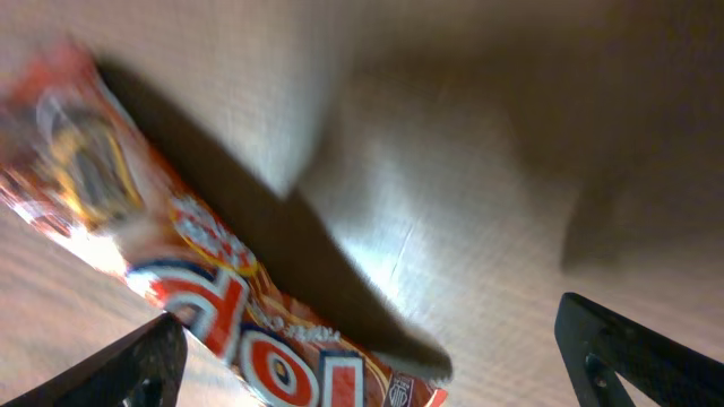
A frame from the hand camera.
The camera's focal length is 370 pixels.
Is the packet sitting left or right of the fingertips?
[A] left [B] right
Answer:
A
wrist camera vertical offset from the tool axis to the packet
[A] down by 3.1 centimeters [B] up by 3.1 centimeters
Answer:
B
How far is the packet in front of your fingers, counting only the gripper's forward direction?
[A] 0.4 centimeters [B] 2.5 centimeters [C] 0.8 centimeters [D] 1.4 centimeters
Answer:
B
